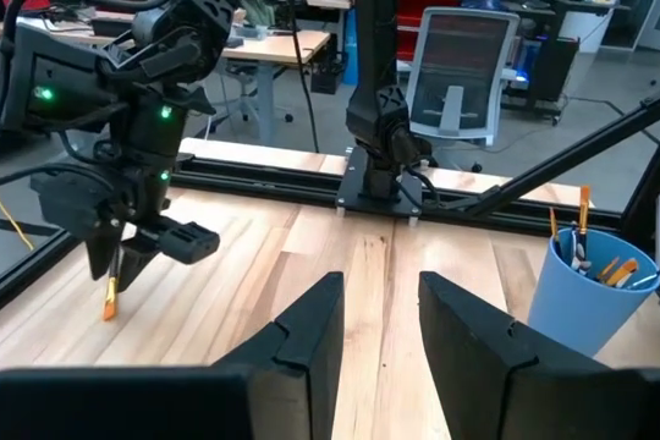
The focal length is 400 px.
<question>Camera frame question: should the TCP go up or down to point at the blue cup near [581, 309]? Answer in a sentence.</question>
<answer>In my own camera frame, to point at the blue cup near [581, 309] I have to go down.</answer>
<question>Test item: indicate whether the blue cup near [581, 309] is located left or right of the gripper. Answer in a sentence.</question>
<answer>To grasp the blue cup near [581, 309], the jaws have to slide right.</answer>
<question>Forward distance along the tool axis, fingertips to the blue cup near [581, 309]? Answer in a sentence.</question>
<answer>Counting only the direction the gripper points, the blue cup near [581, 309] is ahead of the jaw tips by 18.7 cm.</answer>
